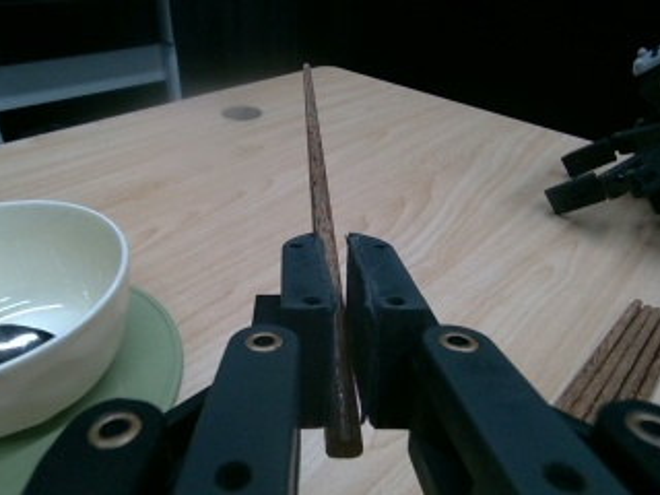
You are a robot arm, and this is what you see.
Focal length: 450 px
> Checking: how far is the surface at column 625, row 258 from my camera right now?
It's about 35.4 centimeters away.
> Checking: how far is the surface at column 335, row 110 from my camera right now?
It's about 56.6 centimeters away.
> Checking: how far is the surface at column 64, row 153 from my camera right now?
It's about 41.8 centimeters away.
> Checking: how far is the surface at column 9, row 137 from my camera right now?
It's about 157.5 centimeters away.
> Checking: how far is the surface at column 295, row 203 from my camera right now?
It's about 37.7 centimeters away.
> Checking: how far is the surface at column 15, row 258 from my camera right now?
It's about 22.5 centimeters away.
